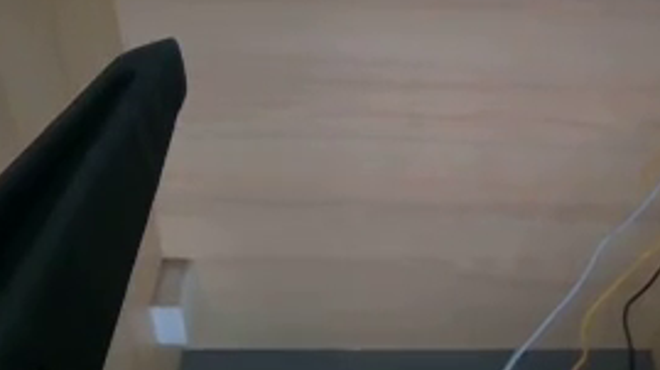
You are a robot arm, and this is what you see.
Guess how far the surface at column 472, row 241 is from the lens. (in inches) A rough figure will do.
42
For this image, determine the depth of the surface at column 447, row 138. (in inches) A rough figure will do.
37
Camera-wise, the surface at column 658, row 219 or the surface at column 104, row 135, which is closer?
surface at column 104, row 135
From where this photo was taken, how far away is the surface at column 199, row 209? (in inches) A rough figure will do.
41
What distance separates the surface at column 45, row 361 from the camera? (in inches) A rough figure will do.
3
